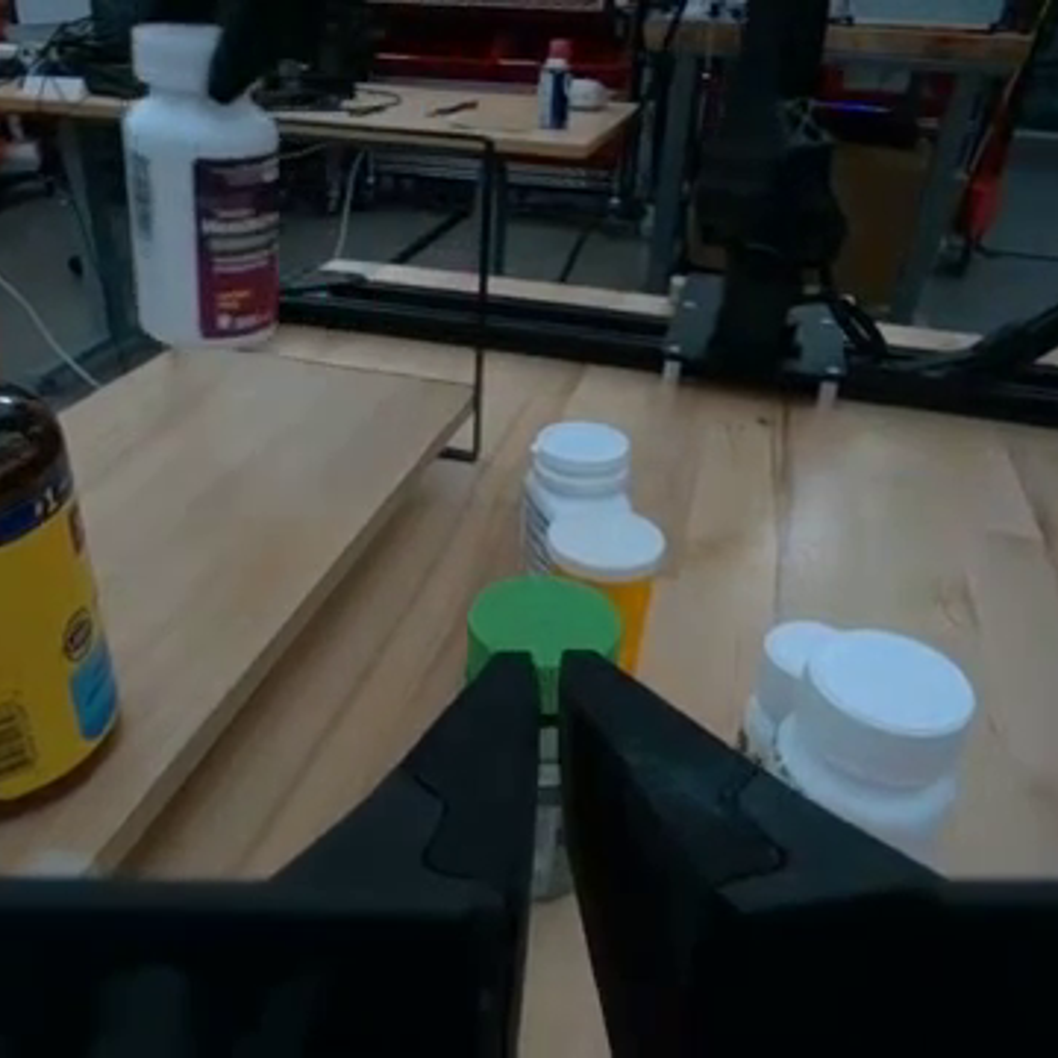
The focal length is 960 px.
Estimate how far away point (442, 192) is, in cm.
396.2
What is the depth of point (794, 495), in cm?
54.6
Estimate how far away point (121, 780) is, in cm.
28.3
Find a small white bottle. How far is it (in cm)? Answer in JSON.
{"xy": [204, 145], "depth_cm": 38.8}
